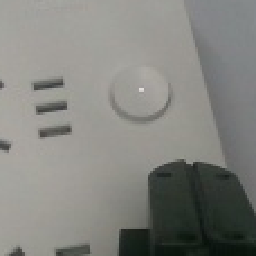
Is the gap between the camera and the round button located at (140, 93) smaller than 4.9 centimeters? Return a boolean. false
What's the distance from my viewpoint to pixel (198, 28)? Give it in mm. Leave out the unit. 167
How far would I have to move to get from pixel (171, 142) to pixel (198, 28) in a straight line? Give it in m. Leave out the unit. 0.064
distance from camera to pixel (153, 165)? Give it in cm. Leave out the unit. 11.4
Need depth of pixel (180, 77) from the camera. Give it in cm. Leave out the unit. 12.3
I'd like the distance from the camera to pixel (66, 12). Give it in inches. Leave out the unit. 5.1
